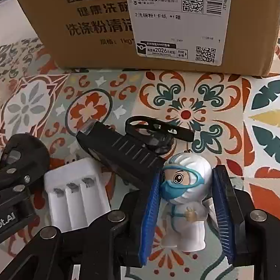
The figurine at column 186, row 208 is less than 20cm from camera, true? Answer in JSON.
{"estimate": true}
How far does the spot at pixel column 45, row 225 lie from the point of view of this shot? Measure in centimeters. Answer in JSON.
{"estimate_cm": 17.0}
Please report the distance between the lens and the spot at pixel column 204, row 165. Measure in centimeters. Answer in JSON.
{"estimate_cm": 11.0}
Report the depth value at the spot at pixel column 91, row 76. Measure in centimeters. Answer in JSON.
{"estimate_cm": 23.7}
Say the depth of the spot at pixel column 111, row 132. Measure in centimeters. Answer in JSON.
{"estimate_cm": 15.9}
Tell me how far it is between the spot at pixel column 109, row 23 and the figurine at column 186, row 208. Measure in centimeters. Answer in JSON.
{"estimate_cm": 15.1}
Range to the spot at pixel column 125, row 40? Measure in centimeters. Answer in JSON.
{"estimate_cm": 18.4}
From where this photo was taken, how far away is the spot at pixel column 111, row 206? Measure in centimeters. Answer in JSON.
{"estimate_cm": 16.3}
